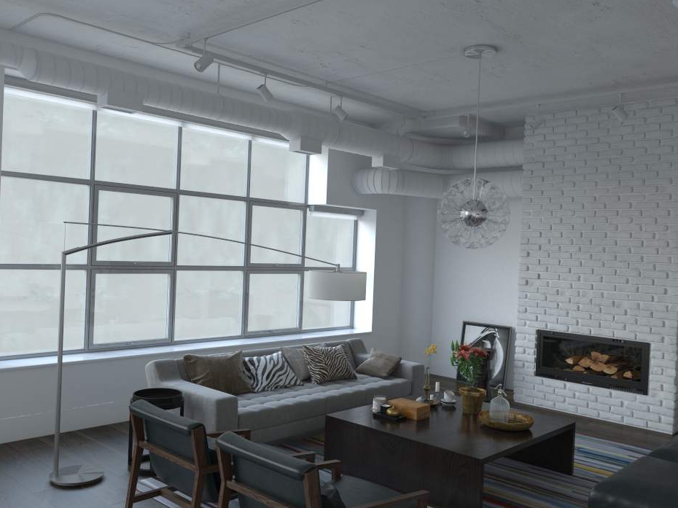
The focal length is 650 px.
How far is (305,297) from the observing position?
29625 mm

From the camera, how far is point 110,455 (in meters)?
4.88

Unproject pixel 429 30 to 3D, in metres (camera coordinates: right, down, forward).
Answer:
(0.65, -1.60, 4.66)

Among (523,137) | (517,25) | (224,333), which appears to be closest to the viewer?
(517,25)

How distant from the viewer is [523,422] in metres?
4.65

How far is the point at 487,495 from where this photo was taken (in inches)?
172

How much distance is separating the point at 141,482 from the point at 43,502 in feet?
2.01

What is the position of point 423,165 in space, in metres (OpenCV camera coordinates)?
(1.03, -1.09, 7.92)

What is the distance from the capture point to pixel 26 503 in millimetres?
3927

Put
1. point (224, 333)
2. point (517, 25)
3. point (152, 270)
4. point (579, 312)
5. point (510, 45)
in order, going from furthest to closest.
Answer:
point (224, 333)
point (579, 312)
point (152, 270)
point (510, 45)
point (517, 25)

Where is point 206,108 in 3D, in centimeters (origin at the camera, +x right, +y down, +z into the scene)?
(-113, -125, 553)

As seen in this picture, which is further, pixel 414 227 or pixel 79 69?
pixel 414 227

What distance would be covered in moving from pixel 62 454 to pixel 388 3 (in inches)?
158

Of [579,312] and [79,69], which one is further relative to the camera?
[579,312]

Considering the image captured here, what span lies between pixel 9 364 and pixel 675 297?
5968mm

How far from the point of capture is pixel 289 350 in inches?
237

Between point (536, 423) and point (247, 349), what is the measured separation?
318 centimetres

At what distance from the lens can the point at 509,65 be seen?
542 cm

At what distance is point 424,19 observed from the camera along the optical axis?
174 inches

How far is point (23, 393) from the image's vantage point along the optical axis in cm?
516

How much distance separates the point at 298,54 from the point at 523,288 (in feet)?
12.0

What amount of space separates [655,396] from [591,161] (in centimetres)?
243

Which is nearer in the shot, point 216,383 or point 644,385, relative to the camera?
point 216,383
